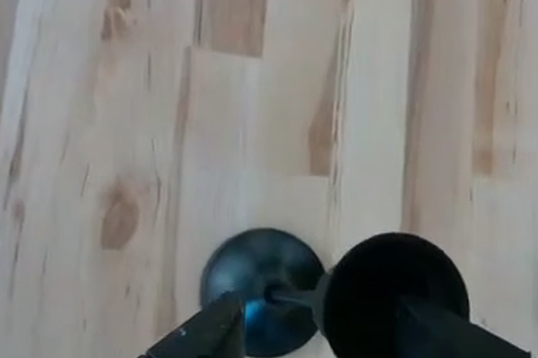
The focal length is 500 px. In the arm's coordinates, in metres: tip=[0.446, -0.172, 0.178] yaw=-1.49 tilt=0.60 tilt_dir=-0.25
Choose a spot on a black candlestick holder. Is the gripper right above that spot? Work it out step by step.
Black candlestick holder: at (379, 267)
Where the gripper would land: (320, 323)
Gap right in the image ≈ 0.013 m
Gap up in the image ≈ 0.012 m
Image right, in the arm's axes = (cos(yaw), sin(yaw)) = (cos(-1.49), sin(-1.49)) = (0.081, -0.997)
Image up, in the arm's axes = (-sin(yaw), cos(yaw)) = (0.997, 0.081)
Move = gap right × image right + gap up × image up = 0.013 × (0.081, -0.997) + 0.012 × (0.997, 0.081) = (0.013, -0.012) m
Target = tip + move = (0.446, -0.172) + (0.013, -0.012) = (0.459, -0.184) m
Distance to move = √(0.013² + (-0.012)²) = 0.018 m
Lined up (within 0.02 m)? 0.018 < 0.02, so yes
